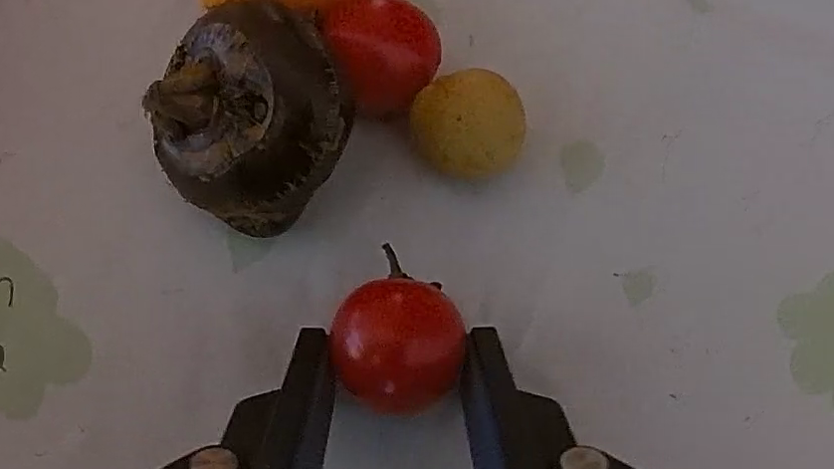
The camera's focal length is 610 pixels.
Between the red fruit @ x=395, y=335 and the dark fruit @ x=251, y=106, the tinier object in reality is the red fruit.
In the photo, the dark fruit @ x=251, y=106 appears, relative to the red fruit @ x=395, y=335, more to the left.
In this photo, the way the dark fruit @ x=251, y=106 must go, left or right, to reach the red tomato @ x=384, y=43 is right.
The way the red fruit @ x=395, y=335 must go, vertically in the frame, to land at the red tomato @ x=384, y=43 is up.
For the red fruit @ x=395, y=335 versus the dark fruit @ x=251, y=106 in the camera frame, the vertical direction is down.
